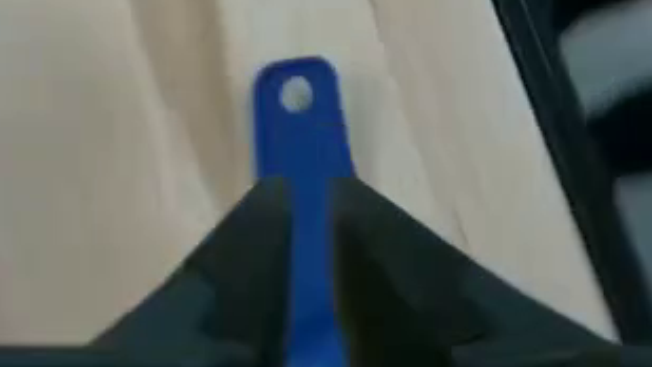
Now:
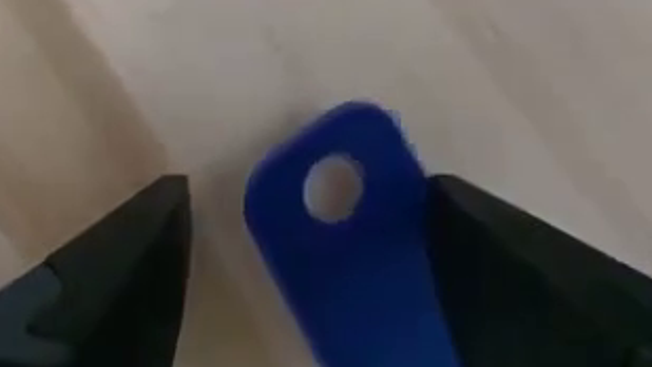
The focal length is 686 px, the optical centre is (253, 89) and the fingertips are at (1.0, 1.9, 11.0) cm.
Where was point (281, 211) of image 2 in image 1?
[268, 98]
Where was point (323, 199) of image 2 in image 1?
[290, 100]
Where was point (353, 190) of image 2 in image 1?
[306, 100]
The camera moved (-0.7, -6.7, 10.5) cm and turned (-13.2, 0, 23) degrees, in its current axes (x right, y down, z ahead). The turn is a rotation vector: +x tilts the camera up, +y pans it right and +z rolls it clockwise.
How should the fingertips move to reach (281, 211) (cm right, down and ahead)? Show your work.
Match in image 1: (268, 98)
Lens distortion: small
With the camera's turn undone = (268, 98) rotated by (13.2, 0, -23) degrees = (239, -65)
Shift in y = -65 - 211 = -276 px
Pixels from centre = -65 - 89 = -154 px
Depth = (focal length * move down - pixels from centre * move ahead) / shift = (686 * (-6.7) - (-154) * 10.5) / (-276) = (-4596.2 - (-1617)) / (-276) = -2979.2 / (-276) = 10.8 cm
Right of the camera = (x - centre x) * depth / focal length = (281 - 253) * 10.8 / 686 = 0.4 cm
Down from the camera = (y - centre y) * depth / focal length = (211 - 89) * 10.8 / 686 = 1.9 cm
Offset = (right, down, depth) - fingertips = (0.4, 1.9, 10.8) - (1.0, 1.9, 11.0) = (-0.6, 0.0, -0.2) cm
Between the fingers? yes
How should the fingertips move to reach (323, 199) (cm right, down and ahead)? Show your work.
Match in image 1: (290, 100)
Lens distortion: small
With the camera's turn undone = (290, 100) rotated by (13.2, 0, -23) degrees = (260, -72)
Shift in y = -72 - 199 = -271 px
Pixels from centre = -72 - 89 = -161 px
Depth = (focal length * move down - pixels from centre * move ahead) / shift = (686 * (-6.7) - (-161) * 10.5) / (-271) = (-4596.2 - (-1690.5)) / (-271) = -2905.7 / (-271) = 10.7 cm
Right of the camera = (x - centre x) * depth / focal length = (323 - 253) * 10.7 / 686 = 1.1 cm
Down from the camera = (y - centre y) * depth / focal length = (199 - 89) * 10.7 / 686 = 1.7 cm
Offset = (right, down, depth) - fingertips = (1.1, 1.7, 10.7) - (1.0, 1.9, 11.0) = (0.1, -0.2, -0.3) cm
Between the fingers? yes
